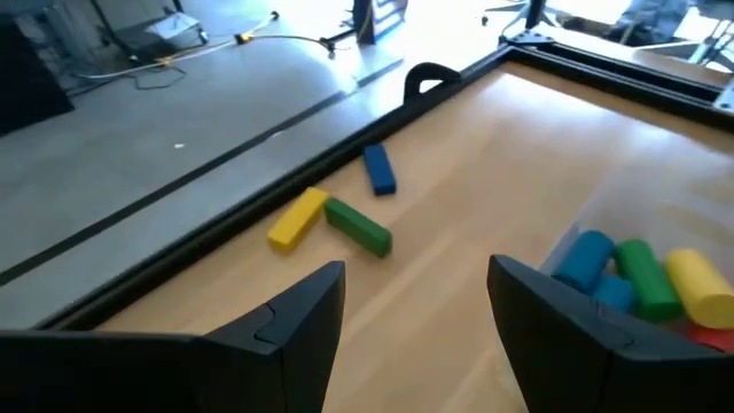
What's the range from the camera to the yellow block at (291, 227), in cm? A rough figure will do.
Estimated at 36 cm.
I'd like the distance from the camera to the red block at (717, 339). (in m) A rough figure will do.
Approximately 0.25 m.
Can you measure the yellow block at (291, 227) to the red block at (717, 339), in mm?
Straight line: 338 mm.
